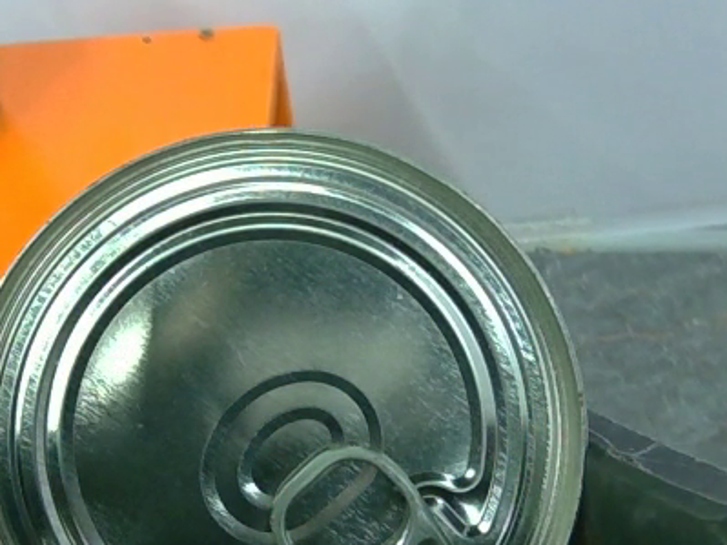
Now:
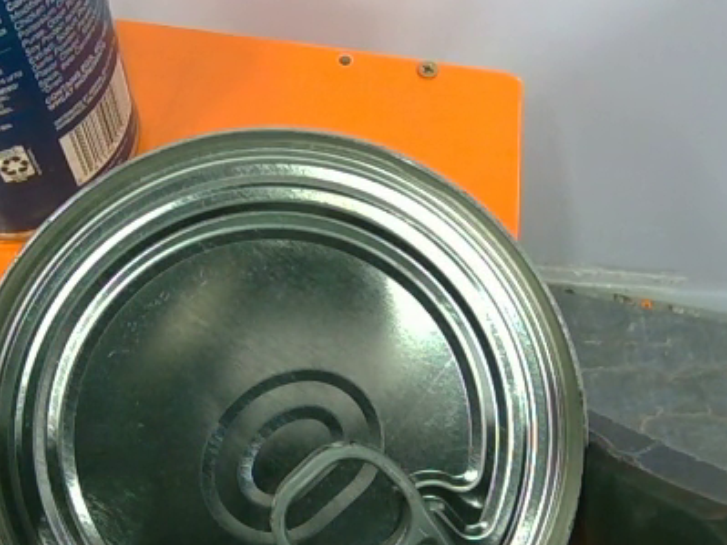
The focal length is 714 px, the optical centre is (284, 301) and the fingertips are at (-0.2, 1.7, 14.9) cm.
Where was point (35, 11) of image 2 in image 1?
out of view
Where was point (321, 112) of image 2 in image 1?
[134, 79]
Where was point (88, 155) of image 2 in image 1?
out of view
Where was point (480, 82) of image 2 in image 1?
[246, 37]
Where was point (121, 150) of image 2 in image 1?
out of view
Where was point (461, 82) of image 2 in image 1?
[233, 39]
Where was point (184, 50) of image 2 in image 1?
[32, 54]
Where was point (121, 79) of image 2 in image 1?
out of view
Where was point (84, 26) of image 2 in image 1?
out of view
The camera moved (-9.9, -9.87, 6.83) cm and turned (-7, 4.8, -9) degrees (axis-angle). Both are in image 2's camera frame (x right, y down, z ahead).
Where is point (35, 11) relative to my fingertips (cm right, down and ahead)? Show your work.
Match in image 1: out of view, so can't triangulate
Depth: about 16.7 cm
Right of the camera = (x - centre x) * depth / focal length = (35 - 284) * 16.7 / 714 = -5.8 cm
Down from the camera = (y - centre y) * depth / focal length = (11 - 301) * 16.7 / 714 = -6.8 cm
From the fingertips = (right, down, depth) - fingertips = (-5.8, -6.8, 16.7) - (-0.2, 1.7, 14.9) = (-5.6, -8.5, 1.8) cm
Between the fingers? no
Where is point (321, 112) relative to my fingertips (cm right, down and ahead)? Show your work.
Match in image 1: (134, 79)
Lens distortion: small
Without the rotation = (134, 79) rotated by (7, -4.8, 9) degrees = (108, -54)
Disparity in x = 108 - 321 = -213 px
Pixels from centre = 108 - 284 = -176 px
Depth = (focal length * move right - pixels from centre * move ahead) / disparity = (714 * (-9.9) - (-176) * 6.83) / (-213) = (-7068.6 - (-1202.08)) / (-213) = -5866.52 / (-213) = 27.5 cm
Right of the camera = (x - centre x) * depth / focal length = (321 - 284) * 27.5 / 714 = 1.4 cm
Down from the camera = (y - centre y) * depth / focal length = (112 - 301) * 27.5 / 714 = -7.3 cm
From the fingertips = (right, down, depth) - fingertips = (1.4, -7.3, 27.5) - (-0.2, 1.7, 14.9) = (1.6, -9.0, 12.6) cm
Between the fingers? no
